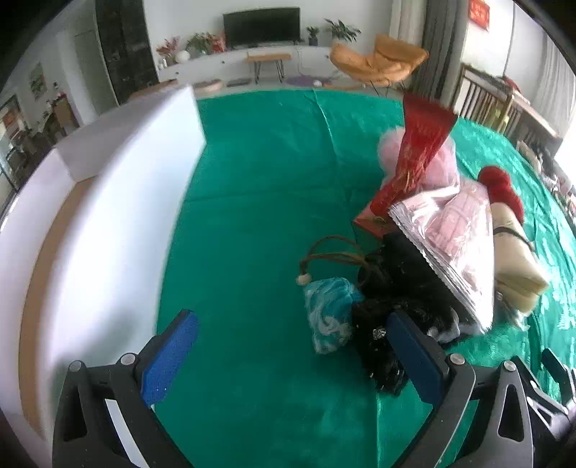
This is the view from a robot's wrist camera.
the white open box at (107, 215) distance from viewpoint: 4.4 inches.
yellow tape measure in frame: Nope.
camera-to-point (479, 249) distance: 4.5 inches.
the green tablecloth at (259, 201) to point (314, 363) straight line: 6.2 inches.
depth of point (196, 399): 4.8 inches.
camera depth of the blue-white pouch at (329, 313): 4.9 inches.
